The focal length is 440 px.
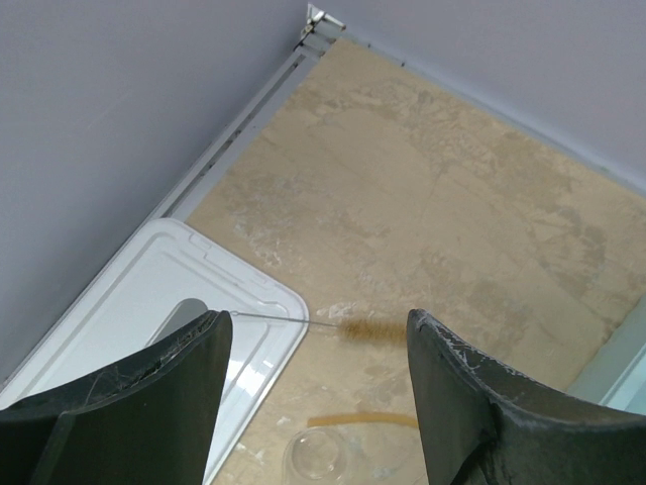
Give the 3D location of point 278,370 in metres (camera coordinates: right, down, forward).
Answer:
(-0.045, 0.130, 0.441)

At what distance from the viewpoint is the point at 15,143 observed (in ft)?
1.13

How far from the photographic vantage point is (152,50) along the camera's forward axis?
16.42 inches

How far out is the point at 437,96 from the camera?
58.5 cm

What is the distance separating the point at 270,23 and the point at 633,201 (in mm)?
523

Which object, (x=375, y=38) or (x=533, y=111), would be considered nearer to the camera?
(x=533, y=111)

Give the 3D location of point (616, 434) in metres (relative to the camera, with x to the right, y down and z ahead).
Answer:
(0.029, 0.019, 0.041)

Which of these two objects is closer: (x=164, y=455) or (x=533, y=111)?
(x=164, y=455)

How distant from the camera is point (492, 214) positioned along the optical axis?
1.719 ft

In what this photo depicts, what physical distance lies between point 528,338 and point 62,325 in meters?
0.49

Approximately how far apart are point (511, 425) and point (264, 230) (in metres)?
0.46

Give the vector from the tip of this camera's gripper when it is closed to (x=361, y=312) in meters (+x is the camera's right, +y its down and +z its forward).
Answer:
(0.045, 0.051, 0.326)

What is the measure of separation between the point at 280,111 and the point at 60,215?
28.2cm

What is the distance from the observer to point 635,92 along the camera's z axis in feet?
1.52

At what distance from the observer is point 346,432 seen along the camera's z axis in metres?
0.43

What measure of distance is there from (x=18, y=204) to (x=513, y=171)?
535 mm

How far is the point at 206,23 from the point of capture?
0.46m

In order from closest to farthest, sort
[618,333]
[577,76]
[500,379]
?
[500,379], [618,333], [577,76]

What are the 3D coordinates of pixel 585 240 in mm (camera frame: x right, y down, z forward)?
(322, -2, 515)

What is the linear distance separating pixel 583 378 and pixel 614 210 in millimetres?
229

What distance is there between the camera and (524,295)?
0.49 metres

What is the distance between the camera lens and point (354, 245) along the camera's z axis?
50.3 centimetres

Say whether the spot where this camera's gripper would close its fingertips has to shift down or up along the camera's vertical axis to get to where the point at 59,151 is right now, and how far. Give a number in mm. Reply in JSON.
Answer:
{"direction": "up", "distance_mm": 106}

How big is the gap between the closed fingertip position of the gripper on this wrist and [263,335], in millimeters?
314

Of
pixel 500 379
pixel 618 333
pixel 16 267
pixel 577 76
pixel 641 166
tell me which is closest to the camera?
pixel 500 379

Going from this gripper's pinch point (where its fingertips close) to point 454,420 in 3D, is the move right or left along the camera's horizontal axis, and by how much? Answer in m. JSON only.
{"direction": "right", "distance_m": 0.029}
